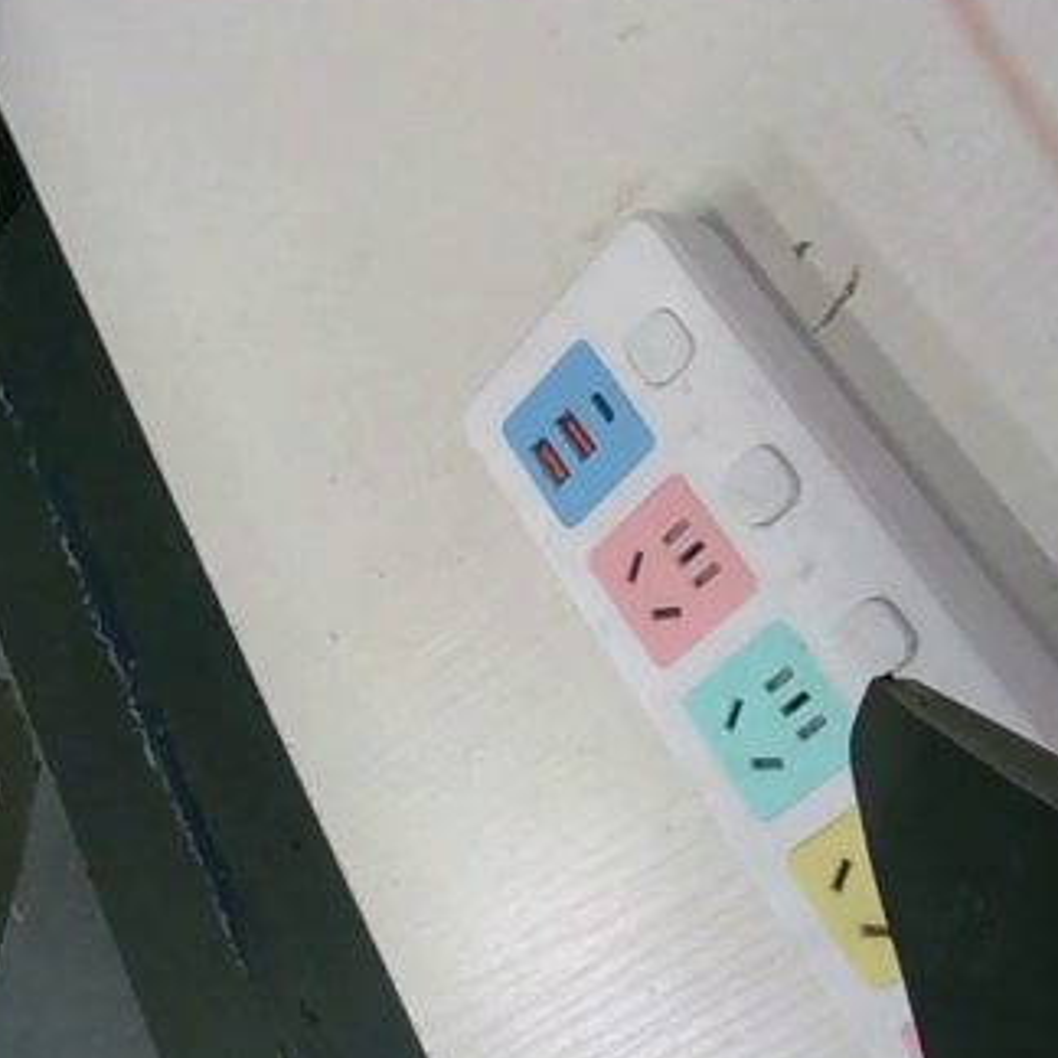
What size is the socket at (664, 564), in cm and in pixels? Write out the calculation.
True span ≈ 3.3 cm
Edges: (629, 516), (712, 629)
Span in the image = √((712 − 629)² + (629 − 516)²) = 140 px
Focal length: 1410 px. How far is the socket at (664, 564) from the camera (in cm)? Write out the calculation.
Distance from the camera = focal length × true span / span in the image = 1410 × 3.3 / 140 = 33.2 cm
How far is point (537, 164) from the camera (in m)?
0.38
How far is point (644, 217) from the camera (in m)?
0.33
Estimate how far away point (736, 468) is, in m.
0.31
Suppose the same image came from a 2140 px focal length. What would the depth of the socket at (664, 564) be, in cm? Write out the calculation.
Distance from the camera = focal length × true span / span in the image = 2140 × 3.3 / 140 = 50.4 cm
